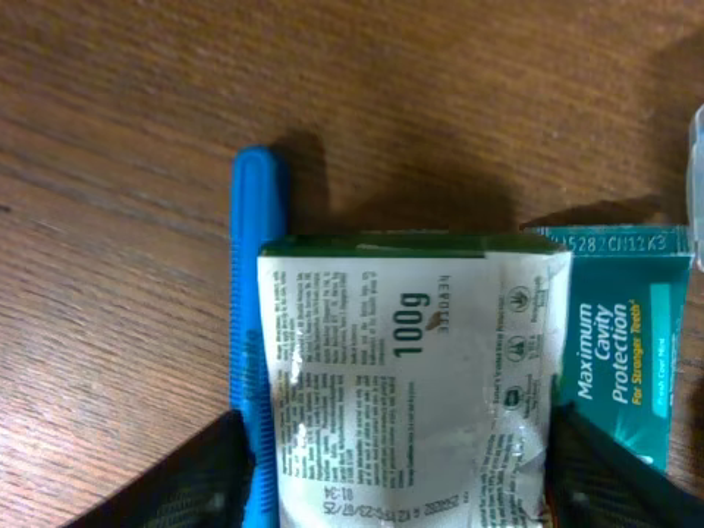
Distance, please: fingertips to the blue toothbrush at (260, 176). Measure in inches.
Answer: 2.3
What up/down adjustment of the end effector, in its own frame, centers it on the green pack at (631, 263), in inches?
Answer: up: 1.1
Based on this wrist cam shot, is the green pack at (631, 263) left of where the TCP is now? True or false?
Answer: false
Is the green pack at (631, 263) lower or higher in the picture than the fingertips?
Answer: higher
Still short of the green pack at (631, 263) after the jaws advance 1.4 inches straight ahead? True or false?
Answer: false
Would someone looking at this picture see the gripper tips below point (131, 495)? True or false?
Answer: false
